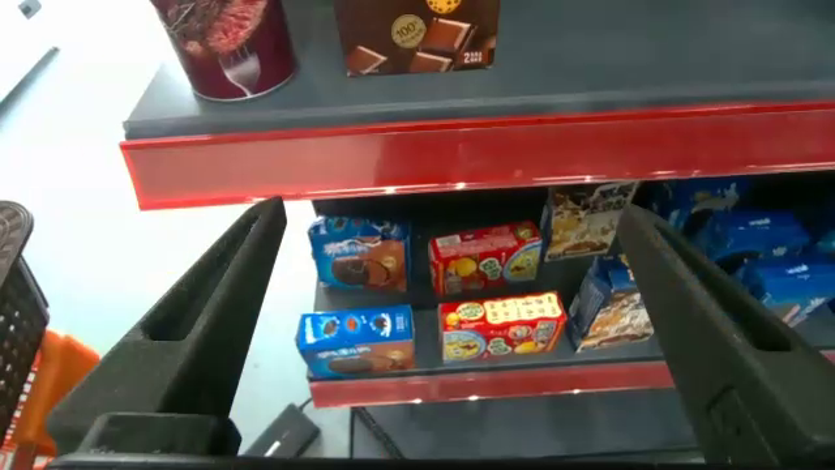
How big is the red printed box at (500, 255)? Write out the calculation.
Physical size ≈ 15.2 cm
Edges: (431, 268), (540, 248)
Apparent size = sqrt((540 - 431)^2 + (268 - 248)^2) = 111 px
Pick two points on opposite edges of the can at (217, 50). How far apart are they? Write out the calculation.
Physical size ≈ 6.2 cm
Edges: (176, 50), (291, 50)
Apparent size = 291 - 176 = 115 px
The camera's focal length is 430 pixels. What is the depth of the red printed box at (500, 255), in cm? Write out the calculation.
Distance from the camera = focal length * physical size / apparent size = 430 * 15.2 / 111 = 58.9 cm
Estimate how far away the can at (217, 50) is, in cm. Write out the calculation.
Distance from the camera = focal length * physical size / apparent size = 430 * 6.2 / 115 = 23.2 cm
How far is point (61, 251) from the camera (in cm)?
140.8
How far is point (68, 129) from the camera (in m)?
1.759
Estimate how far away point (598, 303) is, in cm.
48.9
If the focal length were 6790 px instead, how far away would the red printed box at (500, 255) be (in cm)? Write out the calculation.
Distance from the camera = focal length * physical size / apparent size = 6790 * 15.2 / 111 = 929.8 cm
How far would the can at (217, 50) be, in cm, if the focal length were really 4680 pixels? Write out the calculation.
Distance from the camera = focal length * physical size / apparent size = 4680 * 6.2 / 115 = 252.3 cm
